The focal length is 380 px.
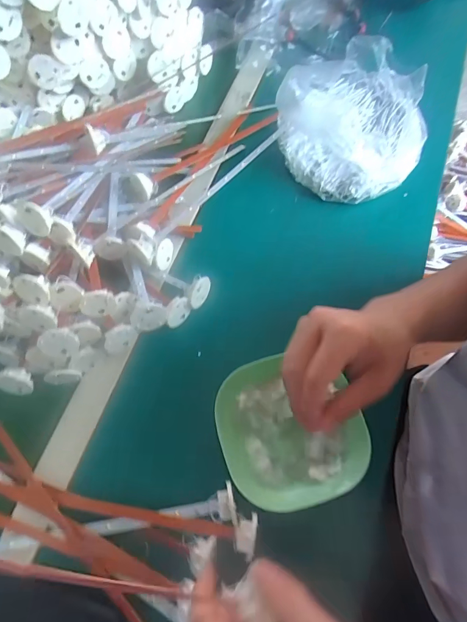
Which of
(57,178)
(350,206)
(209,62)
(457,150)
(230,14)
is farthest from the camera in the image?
(457,150)

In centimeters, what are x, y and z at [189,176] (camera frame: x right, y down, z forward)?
(-5.9, -17.9, 50.8)

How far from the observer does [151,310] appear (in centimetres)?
40.4

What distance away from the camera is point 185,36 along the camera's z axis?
617 mm

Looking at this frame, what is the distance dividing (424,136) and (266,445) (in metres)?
0.467

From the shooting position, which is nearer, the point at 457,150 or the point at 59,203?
the point at 59,203

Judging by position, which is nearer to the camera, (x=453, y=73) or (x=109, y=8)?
(x=109, y=8)

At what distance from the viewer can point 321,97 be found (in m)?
0.533

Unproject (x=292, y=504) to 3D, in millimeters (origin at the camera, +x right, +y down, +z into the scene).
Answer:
(55, 179, 358)

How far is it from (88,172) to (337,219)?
0.329 metres

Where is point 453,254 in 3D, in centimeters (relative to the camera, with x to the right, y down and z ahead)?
(47.3, -12.2, 82.9)

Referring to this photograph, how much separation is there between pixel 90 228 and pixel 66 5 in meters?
0.244

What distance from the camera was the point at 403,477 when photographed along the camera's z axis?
45.1cm

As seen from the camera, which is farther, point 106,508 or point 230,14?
point 230,14

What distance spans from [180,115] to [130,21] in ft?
0.480

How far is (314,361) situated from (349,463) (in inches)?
6.57

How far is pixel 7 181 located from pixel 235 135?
0.306 m

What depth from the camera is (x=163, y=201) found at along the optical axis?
0.495 meters

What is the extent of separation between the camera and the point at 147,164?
20.43 inches

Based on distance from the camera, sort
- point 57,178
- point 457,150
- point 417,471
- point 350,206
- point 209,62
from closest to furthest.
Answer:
point 417,471, point 57,178, point 350,206, point 209,62, point 457,150

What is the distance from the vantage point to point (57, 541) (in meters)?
0.367

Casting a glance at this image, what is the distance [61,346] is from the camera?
0.394 meters

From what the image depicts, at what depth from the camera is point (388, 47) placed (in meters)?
0.534
